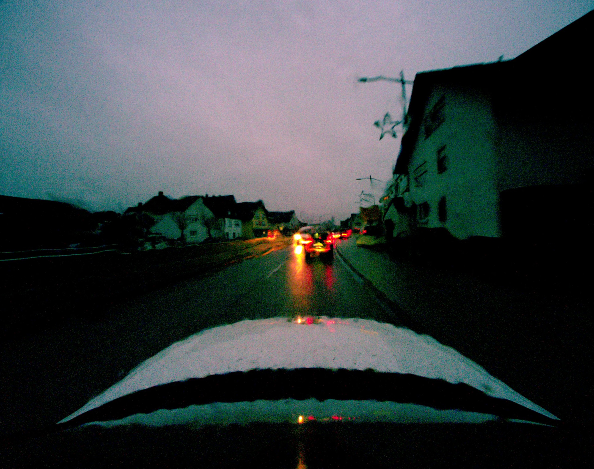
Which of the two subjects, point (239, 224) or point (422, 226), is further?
point (239, 224)

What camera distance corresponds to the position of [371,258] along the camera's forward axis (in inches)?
462

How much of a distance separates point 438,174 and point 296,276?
11227 millimetres

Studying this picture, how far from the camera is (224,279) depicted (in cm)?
804

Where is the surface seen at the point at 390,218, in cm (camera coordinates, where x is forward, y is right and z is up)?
(1971, 795, 128)

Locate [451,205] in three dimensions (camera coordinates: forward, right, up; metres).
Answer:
(12.16, 8.24, 1.49)

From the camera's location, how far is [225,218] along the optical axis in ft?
182

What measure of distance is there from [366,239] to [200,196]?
35128 mm

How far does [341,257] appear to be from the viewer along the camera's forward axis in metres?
13.3

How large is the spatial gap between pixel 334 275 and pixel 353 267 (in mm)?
1937

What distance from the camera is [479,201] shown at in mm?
9857

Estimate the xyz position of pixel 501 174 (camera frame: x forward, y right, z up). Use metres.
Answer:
(8.67, 7.83, 2.28)

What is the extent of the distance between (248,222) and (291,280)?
203ft

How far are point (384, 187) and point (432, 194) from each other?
768 cm

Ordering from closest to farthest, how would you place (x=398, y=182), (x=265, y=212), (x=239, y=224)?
(x=398, y=182), (x=239, y=224), (x=265, y=212)

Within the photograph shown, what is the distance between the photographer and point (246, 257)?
15598 mm

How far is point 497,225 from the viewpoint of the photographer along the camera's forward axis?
8819 mm

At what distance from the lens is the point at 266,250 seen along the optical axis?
20.9 m

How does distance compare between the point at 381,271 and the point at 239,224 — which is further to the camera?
the point at 239,224

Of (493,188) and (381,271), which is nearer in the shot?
(381,271)

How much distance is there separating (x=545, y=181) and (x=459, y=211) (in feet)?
11.0

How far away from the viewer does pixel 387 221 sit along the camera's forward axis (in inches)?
840

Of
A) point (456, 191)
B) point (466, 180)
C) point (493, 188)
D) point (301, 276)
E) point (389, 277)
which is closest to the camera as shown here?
point (389, 277)
